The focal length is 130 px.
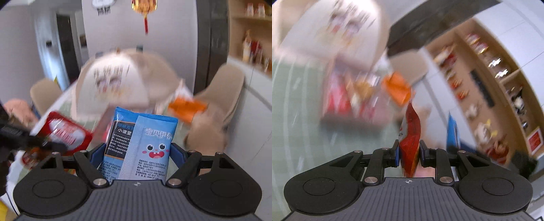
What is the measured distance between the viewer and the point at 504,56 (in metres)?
1.015

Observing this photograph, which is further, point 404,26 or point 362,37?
point 404,26

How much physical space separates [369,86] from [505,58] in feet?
4.777

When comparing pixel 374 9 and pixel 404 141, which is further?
pixel 374 9

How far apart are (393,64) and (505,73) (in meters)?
1.275

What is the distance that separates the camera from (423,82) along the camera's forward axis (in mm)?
1325

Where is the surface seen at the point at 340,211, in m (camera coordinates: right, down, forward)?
(-0.028, 0.041, 0.035)

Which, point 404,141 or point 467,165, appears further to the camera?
point 404,141

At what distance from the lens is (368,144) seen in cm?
34.0

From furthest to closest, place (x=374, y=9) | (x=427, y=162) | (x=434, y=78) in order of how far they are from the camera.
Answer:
(x=434, y=78)
(x=374, y=9)
(x=427, y=162)

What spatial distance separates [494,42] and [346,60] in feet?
4.908

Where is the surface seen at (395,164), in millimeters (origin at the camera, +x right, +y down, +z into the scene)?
(-11, 42, 96)

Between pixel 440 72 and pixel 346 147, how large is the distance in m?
1.211

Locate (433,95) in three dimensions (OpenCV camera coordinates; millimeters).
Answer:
(248, -166, 1258)

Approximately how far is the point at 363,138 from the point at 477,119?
124.5 cm

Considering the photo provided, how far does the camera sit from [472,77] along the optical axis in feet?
4.237

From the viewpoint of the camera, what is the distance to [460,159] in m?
0.081

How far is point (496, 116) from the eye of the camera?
3.757 ft

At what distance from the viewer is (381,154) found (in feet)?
0.304

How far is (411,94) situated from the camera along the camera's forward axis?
0.556 meters

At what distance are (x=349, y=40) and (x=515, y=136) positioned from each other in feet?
5.282

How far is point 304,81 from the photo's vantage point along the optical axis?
0.794ft

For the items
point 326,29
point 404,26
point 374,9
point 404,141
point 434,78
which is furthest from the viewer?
point 404,26
